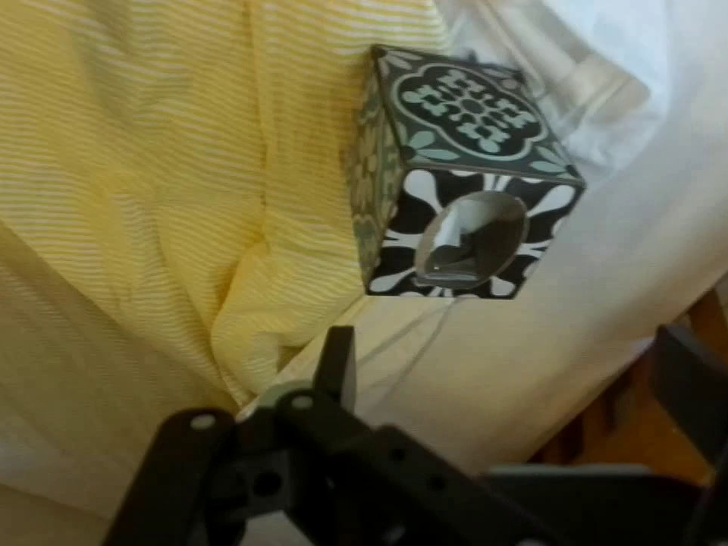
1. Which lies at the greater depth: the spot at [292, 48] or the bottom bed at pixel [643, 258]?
the bottom bed at pixel [643, 258]
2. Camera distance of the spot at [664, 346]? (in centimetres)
16.5 centimetres
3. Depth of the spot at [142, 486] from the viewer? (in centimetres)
9.4 centimetres
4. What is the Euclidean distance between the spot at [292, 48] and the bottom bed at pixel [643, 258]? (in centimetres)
34.4 centimetres
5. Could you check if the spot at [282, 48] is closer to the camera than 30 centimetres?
no
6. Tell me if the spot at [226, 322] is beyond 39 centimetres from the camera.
yes
